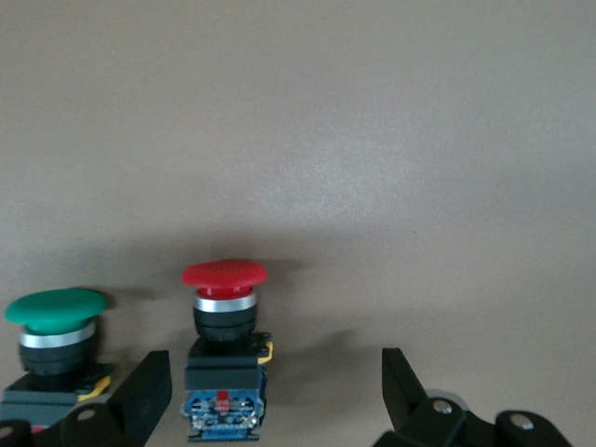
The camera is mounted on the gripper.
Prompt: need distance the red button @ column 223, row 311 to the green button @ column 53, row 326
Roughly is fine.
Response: That's roughly 8 cm.

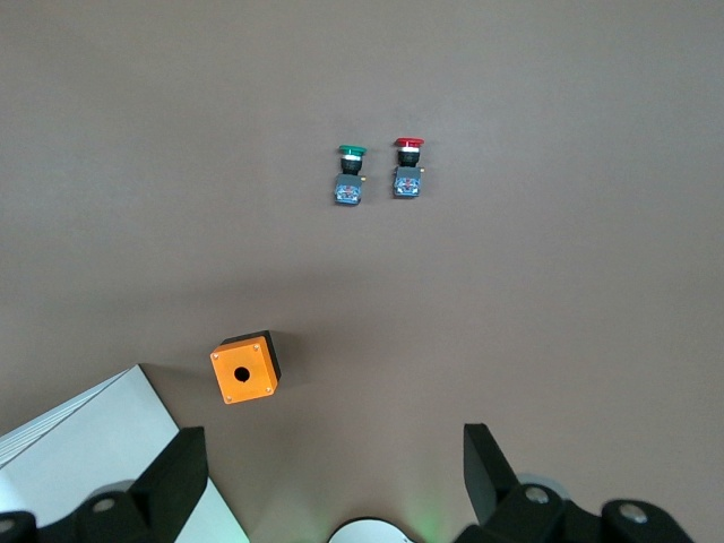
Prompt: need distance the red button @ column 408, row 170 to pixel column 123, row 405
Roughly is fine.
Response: That's roughly 51 cm.

